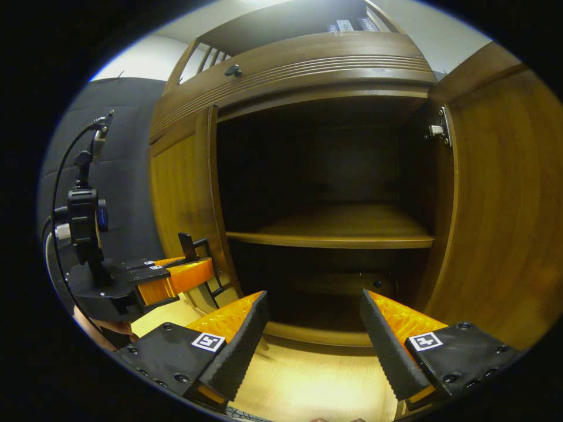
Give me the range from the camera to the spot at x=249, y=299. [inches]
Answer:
Roughly 5.2 inches.
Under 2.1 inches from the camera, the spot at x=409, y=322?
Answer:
No
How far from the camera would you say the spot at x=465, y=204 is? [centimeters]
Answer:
11.0 centimeters.
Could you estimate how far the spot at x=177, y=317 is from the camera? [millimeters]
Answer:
Close to 509 millimeters.
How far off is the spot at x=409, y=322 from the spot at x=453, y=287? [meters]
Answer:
The distance is about 0.115 meters.
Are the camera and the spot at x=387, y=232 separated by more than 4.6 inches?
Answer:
Yes
